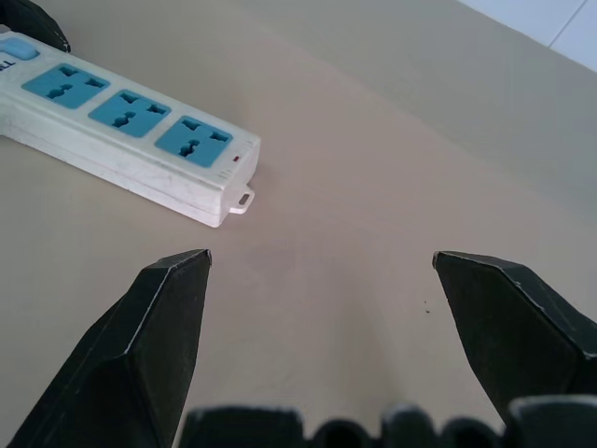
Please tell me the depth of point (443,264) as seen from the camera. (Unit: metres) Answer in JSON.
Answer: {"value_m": 0.098}
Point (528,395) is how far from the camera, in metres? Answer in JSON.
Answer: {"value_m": 0.068}
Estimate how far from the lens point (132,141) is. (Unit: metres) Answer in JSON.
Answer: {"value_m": 0.196}
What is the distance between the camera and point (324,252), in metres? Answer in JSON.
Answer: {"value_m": 0.233}
